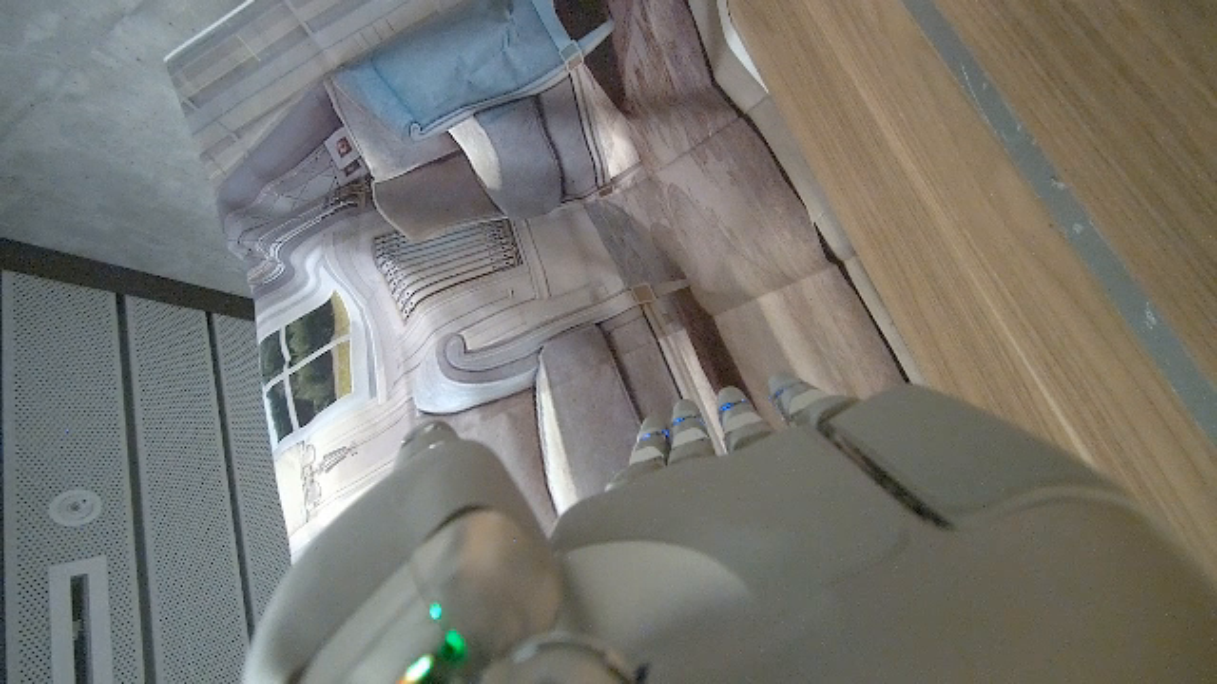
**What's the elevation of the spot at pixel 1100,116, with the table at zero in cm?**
Around 0.0 cm

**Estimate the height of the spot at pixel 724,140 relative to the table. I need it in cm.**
Around 7.2 cm

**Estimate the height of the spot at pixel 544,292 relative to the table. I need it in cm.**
Around 34.9 cm

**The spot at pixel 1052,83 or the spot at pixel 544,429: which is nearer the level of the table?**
The spot at pixel 1052,83

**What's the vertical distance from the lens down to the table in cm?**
Around 19.6 cm

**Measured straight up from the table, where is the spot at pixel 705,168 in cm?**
Around 10.9 cm

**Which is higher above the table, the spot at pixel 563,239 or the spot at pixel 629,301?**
The spot at pixel 563,239

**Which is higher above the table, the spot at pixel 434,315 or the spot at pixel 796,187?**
The spot at pixel 434,315

